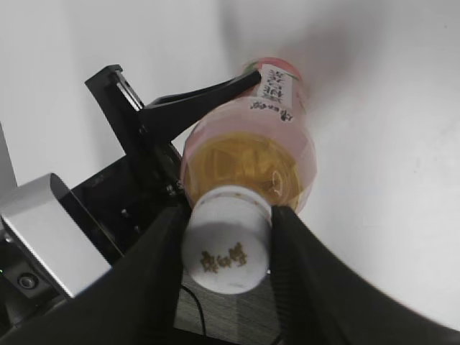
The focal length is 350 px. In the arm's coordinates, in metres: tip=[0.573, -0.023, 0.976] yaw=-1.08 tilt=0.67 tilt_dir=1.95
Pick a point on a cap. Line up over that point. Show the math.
Cap: pixel (226, 245)
Going straight down, the gripper lands at: (228, 233)
Gap right in the image ≈ 0.006 m
Gap up in the image ≈ 0.003 m
Image right, in the arm's axes = (cos(yaw), sin(yaw)) = (cos(-1.08), sin(-1.08)) = (0.471, -0.882)
Image up, in the arm's axes = (-sin(yaw), cos(yaw)) = (0.882, 0.471)
Move = gap right × image right + gap up × image up = 0.006 × (0.471, -0.882) + 0.003 × (0.882, 0.471) = (0.005, -0.004) m
Target = tip + move = (0.573, -0.023) + (0.005, -0.004) = (0.578, -0.027) m
Length of the move = √(0.005² + (-0.004)²) = 0.006 m
Lined up before the move (within 0.02 m)? 0.006 < 0.02, so yes
